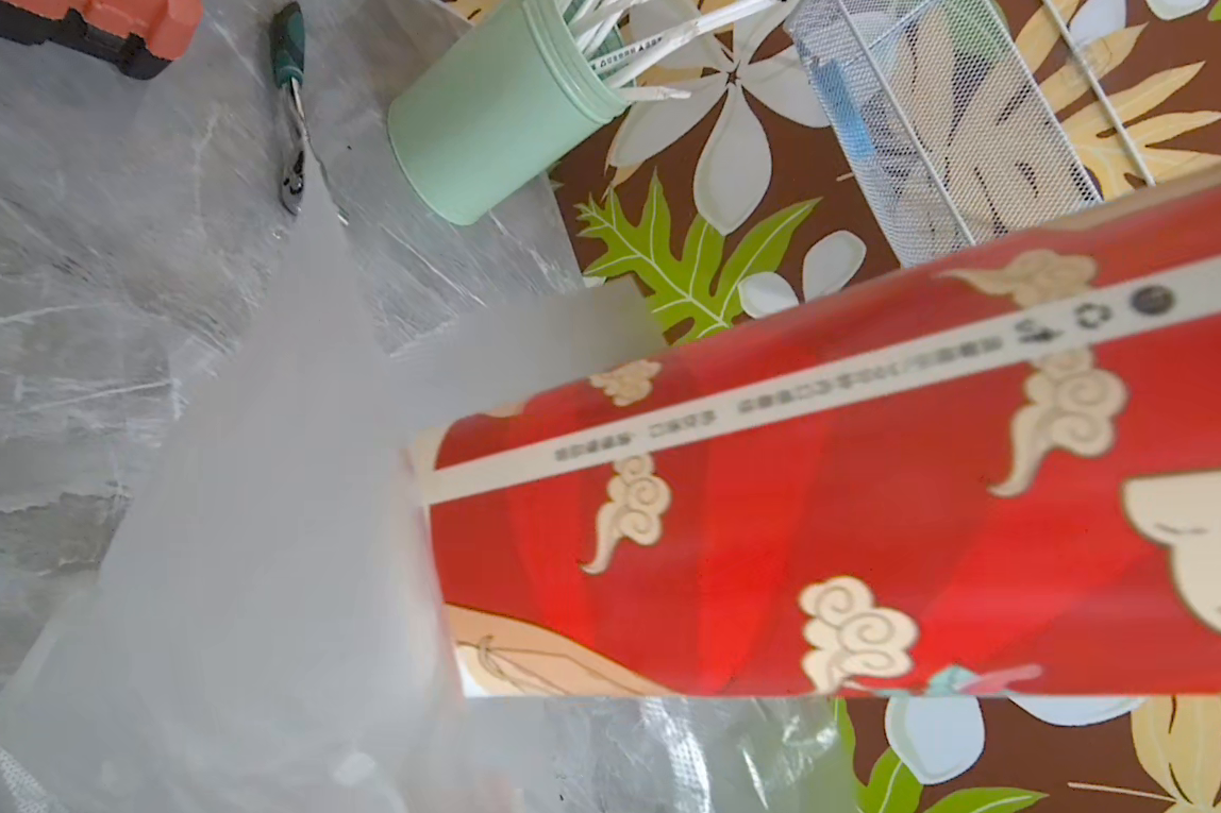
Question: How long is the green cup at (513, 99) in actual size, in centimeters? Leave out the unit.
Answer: 14.9

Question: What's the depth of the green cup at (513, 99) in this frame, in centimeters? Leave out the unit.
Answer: 48.4

